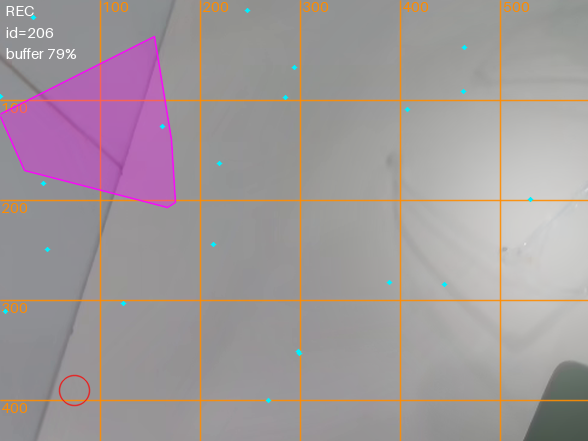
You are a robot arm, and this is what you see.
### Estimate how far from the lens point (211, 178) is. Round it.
48 cm

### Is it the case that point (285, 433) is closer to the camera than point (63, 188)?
yes

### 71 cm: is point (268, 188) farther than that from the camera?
no

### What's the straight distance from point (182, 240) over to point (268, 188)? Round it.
6 cm

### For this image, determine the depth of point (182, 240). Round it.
46 cm

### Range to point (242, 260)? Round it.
42 cm

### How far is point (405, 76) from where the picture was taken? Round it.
44 cm

